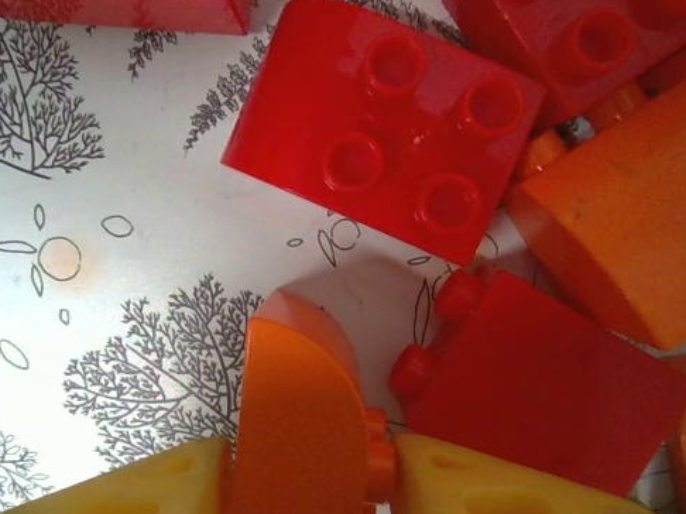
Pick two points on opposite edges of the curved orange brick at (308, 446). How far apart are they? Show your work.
Real span ≈ 2.3 cm
Opposite edges: (238, 438), (392, 456)
Span in the image = √((392 - 238)² + (456 - 438)²) = 155 px
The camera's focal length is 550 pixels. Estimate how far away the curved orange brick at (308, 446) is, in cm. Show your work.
Depth = focal length · real span / span in the image = 550 · 2.3 / 155 = 8.2 cm
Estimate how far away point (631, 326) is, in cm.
8.0
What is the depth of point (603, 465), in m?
0.091
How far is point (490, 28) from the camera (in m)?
0.092
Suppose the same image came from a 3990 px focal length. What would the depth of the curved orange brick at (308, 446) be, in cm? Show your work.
Depth = focal length · real span / span in the image = 3990 · 2.3 / 155 = 59.2 cm
